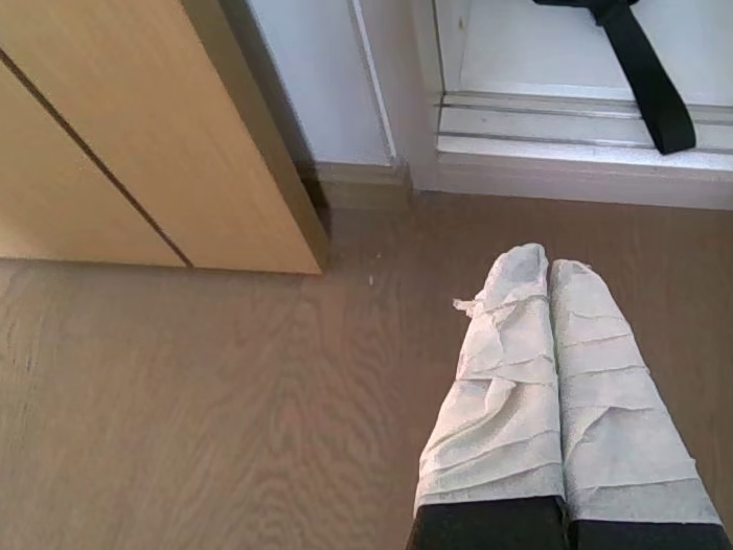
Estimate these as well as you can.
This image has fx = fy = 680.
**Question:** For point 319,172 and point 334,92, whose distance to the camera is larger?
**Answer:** point 319,172

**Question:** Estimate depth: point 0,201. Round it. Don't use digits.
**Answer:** seventy-six centimetres

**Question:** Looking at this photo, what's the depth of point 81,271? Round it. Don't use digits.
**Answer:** eighty-nine centimetres

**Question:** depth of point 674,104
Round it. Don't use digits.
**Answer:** seventy-five centimetres

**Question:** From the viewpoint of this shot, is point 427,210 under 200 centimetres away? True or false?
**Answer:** true

